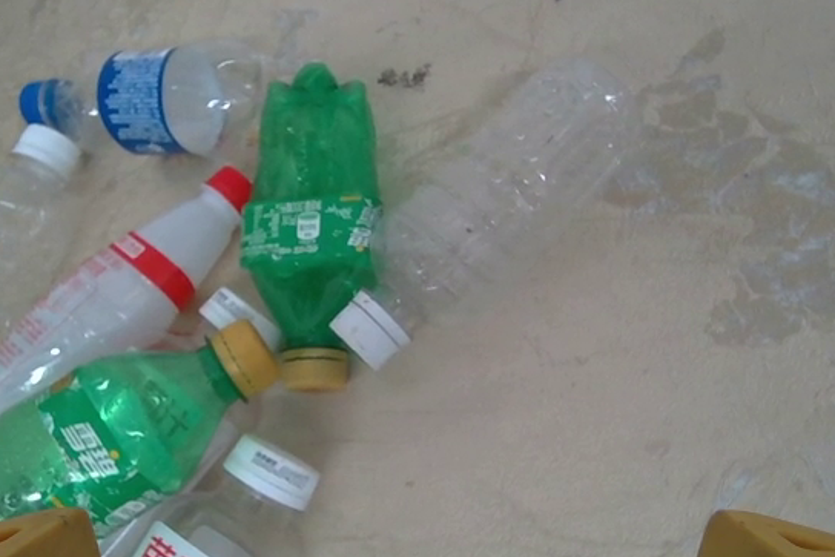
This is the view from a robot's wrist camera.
**Pick the green bottle at pixel [114, 439] as your reference: is the yellow cap at pixel [244, 355] to the left or to the right in the frame?**
right

**Is the yellow cap at pixel [244, 355] wider than 0.039 m in width? (yes/no)**
no

**Should the green bottle at pixel [114, 439] go down or up in the frame in order to reach the red-and-white bottle at pixel [125, 295]?**
up

**Starting at the yellow cap at pixel [244, 355] in the picture, would you move down or up to reach the green bottle at pixel [114, 439]?**
down

**which way must the red-and-white bottle at pixel [125, 295] travel sideways to end up centred in the photo?**
right

